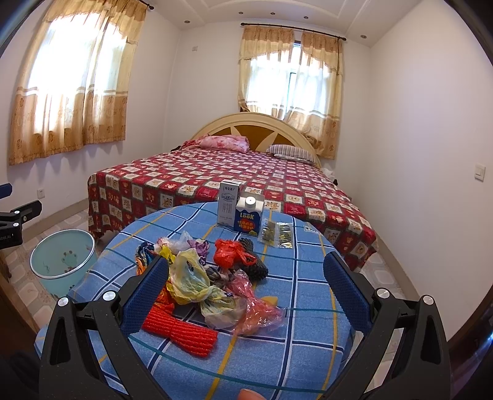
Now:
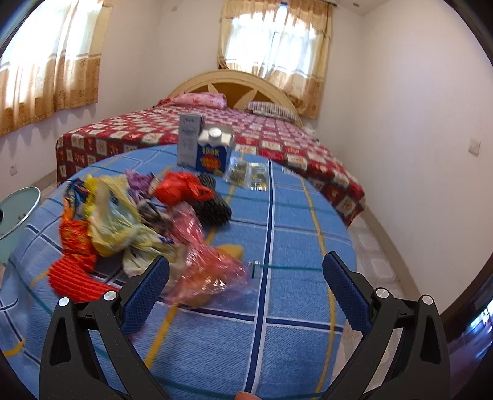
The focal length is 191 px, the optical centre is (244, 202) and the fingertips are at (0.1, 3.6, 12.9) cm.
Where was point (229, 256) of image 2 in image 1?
[271, 304]
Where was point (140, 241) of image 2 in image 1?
[213, 296]
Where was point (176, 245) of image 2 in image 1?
[234, 297]
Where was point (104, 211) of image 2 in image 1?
[181, 275]
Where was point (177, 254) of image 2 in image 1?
[235, 302]
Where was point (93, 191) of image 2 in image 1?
[167, 257]
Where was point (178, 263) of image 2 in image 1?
[236, 309]
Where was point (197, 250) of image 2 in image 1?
[252, 302]
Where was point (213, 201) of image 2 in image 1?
[255, 264]
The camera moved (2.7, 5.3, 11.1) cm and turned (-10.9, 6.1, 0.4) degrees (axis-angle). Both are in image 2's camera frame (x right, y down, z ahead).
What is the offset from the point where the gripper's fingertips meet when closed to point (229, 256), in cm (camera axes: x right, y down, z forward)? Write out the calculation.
In image 1: (271, 304)
Lens distortion: too large to triangulate
Depth ≈ 17.0 cm
Right of the camera ≈ -1.3 cm
Down from the camera ≈ 5.0 cm
Offset = (right, down, depth) - fingertips = (-1.3, 5.0, 17.0) - (0.1, 3.6, 12.9) = (-1.4, 1.4, 4.1) cm
Between the fingers? no
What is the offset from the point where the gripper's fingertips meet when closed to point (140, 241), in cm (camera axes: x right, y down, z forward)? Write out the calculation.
In image 1: (213, 296)
Lens distortion: too large to triangulate
Depth ≈ 16.1 cm
Right of the camera ≈ -9.9 cm
Down from the camera ≈ 3.8 cm
Offset = (right, down, depth) - fingertips = (-9.9, 3.8, 16.1) - (0.1, 3.6, 12.9) = (-10.0, 0.2, 3.2) cm
Between the fingers? no
